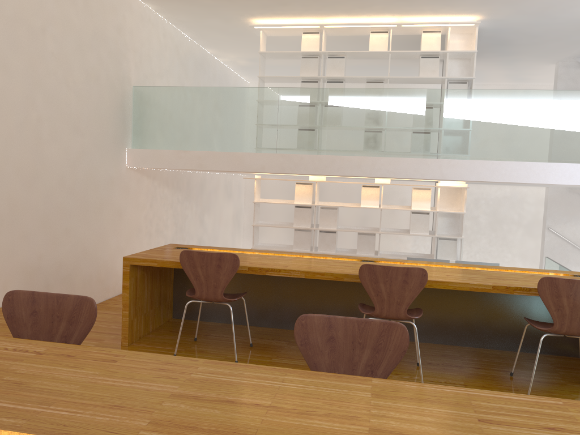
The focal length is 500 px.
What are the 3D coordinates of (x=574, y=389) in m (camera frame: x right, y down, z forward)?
(1.67, 1.01, 2.95)

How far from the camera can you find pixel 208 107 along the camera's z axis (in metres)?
5.98

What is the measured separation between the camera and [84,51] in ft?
16.8

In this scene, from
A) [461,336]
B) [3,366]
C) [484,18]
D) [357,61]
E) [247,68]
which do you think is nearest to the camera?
[3,366]

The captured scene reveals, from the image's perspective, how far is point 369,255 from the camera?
6.83m

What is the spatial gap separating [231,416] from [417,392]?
51 centimetres

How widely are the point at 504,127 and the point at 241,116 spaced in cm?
293

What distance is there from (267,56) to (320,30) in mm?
818

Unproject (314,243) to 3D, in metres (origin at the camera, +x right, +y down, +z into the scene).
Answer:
(0.34, 0.36, 6.99)

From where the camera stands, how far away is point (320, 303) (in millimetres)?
3845

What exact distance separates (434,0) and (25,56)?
14.3 ft

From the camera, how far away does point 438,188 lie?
6.62 meters

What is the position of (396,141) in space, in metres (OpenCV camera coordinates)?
(1.19, -0.85, 5.61)

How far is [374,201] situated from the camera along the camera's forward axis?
6839 millimetres

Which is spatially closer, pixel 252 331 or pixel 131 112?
pixel 252 331

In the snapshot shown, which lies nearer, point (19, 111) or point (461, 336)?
point (461, 336)

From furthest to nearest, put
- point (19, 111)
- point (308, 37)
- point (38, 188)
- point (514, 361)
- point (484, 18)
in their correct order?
point (308, 37)
point (484, 18)
point (38, 188)
point (19, 111)
point (514, 361)

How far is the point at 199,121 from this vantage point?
6018mm

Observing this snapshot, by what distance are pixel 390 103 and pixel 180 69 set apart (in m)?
3.50

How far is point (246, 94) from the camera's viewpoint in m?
5.89

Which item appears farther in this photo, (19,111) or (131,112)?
(131,112)

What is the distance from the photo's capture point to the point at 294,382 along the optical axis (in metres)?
1.38

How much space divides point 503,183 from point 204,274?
5050mm
